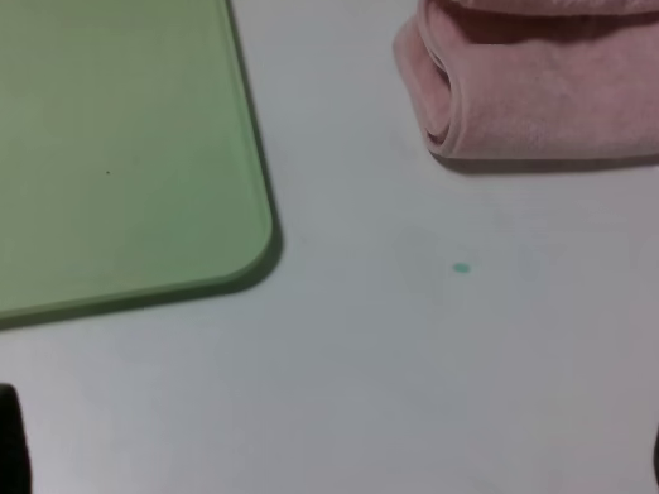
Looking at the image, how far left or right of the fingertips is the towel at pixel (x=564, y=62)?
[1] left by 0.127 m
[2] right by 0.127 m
[2] right by 0.127 m
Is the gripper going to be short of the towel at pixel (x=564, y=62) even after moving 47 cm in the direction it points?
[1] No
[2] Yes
[1] No
